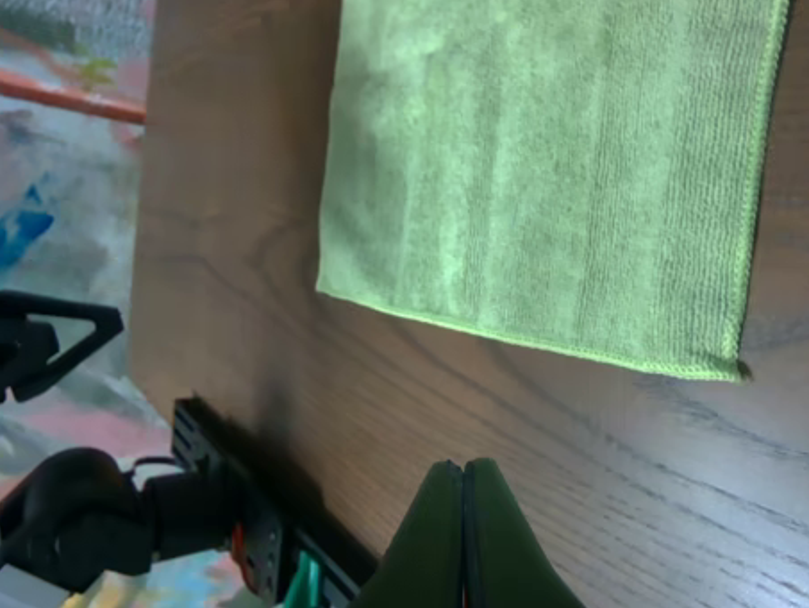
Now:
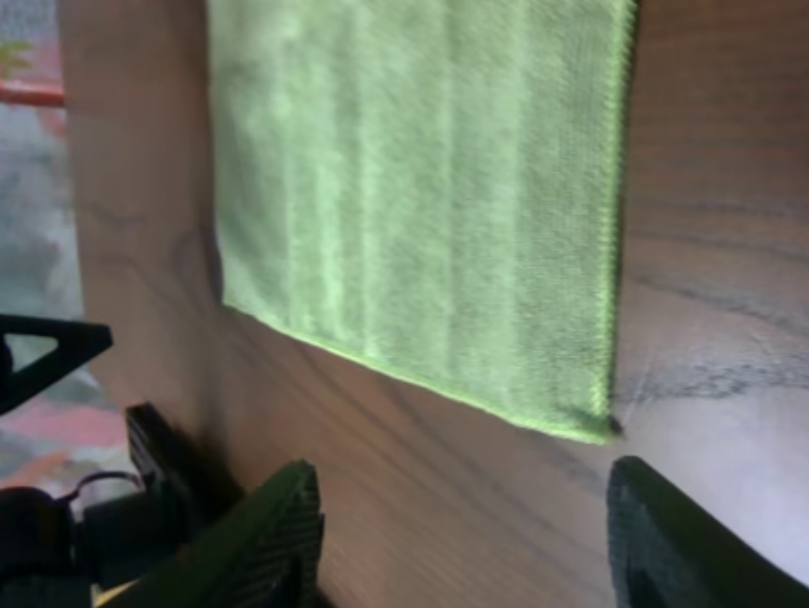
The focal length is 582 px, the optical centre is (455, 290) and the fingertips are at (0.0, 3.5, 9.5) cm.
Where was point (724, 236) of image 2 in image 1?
out of view
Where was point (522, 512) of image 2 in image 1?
[635, 458]
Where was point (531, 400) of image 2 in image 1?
[666, 345]
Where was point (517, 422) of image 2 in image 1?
[644, 369]
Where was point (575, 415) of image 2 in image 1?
[707, 358]
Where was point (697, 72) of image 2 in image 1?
out of view
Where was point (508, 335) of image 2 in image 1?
[645, 291]
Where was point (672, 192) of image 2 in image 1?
out of view
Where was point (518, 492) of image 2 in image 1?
[632, 440]
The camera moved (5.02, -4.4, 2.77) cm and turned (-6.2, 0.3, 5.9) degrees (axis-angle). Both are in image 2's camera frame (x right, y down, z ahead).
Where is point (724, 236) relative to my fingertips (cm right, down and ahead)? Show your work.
In image 1: out of view, so can't triangulate
Depth by eye ≈ 13.6 cm
Right of the camera = (x - centre x) * depth / focal length = (724 - 455) * 13.6 / 582 = 6.3 cm
Down from the camera = (y - centre y) * depth / focal length = (236 - 290) * 13.6 / 582 = -1.3 cm
Offset = (right, down, depth) - fingertips = (6.3, -1.3, 13.6) - (0.0, 3.5, 9.5) = (6.3, -4.8, 4.1) cm
Between the fingers? no
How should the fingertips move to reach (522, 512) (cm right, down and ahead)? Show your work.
In image 1: (635, 458)
Lens distortion: small
With the camera's turn undone = (635, 458) rotated by (6.2, -0.3, -5.9) degrees = (640, 373)
Shift in y = 373 - 512 = -139 px
Pixels from centre = 373 - 290 = 83 px
Depth = (focal length * move down - pixels from centre * move ahead) / shift = (582 * (-4.4) - 83 * 2.77) / (-139) = (-2560.8 - 229.91) / (-139) = -2790.71 / (-139) = 20.1 cm
Right of the camera = (x - centre x) * depth / focal length = (522 - 455) * 20.1 / 582 = 2.3 cm
Down from the camera = (y - centre y) * depth / focal length = (512 - 290) * 20.1 / 582 = 7.7 cm
Offset = (right, down, depth) - fingertips = (2.3, 7.7, 20.1) - (0.0, 3.5, 9.5) = (2.3, 4.2, 10.6) cm
Between the fingers? no
